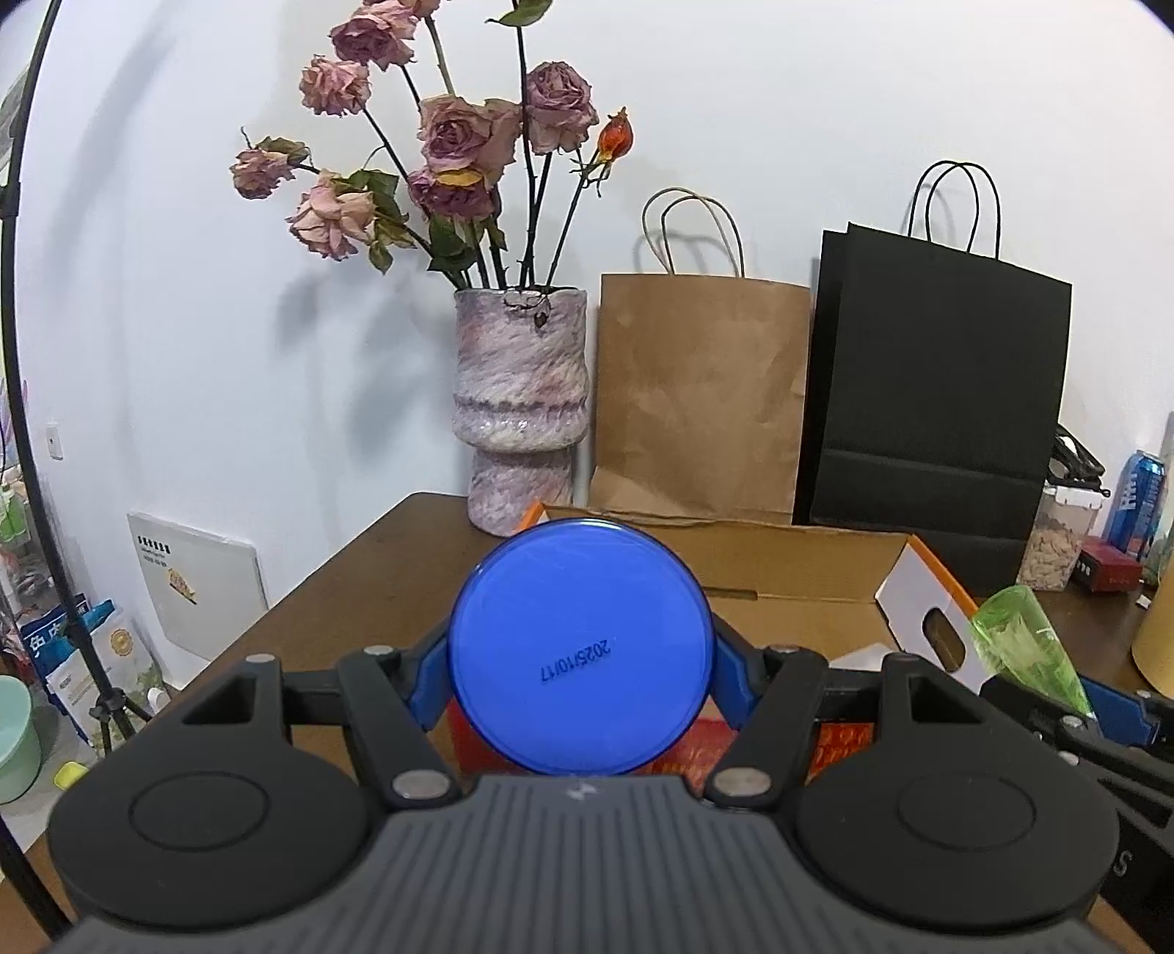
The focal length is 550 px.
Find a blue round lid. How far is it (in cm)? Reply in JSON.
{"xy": [580, 634], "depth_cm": 12.2}
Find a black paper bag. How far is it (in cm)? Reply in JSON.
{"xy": [939, 352], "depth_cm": 39.5}
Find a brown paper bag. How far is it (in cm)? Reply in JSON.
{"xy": [703, 359], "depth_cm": 48.9}
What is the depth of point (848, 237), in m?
0.388
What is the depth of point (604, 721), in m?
0.119
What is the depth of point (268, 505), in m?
0.746
